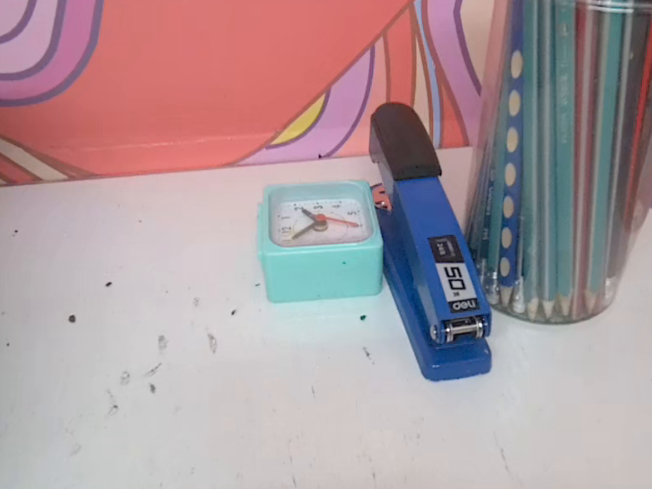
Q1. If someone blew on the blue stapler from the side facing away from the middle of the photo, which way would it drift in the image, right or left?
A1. left

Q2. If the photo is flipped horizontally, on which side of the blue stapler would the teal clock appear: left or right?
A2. right

